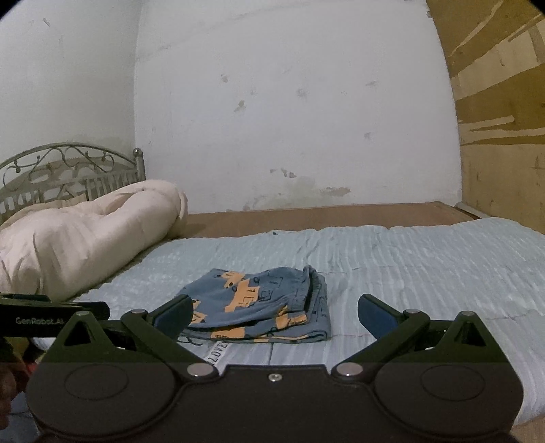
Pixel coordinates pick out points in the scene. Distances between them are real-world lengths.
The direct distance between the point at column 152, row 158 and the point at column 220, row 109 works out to 0.69 metres.
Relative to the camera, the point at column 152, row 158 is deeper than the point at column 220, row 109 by 0.24 metres.
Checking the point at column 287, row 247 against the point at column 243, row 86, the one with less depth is the point at column 287, row 247.
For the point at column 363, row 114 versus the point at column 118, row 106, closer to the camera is the point at column 363, row 114.
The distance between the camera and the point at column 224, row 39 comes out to 1.39 metres.
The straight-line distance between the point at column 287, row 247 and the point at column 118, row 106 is 1.86 metres.
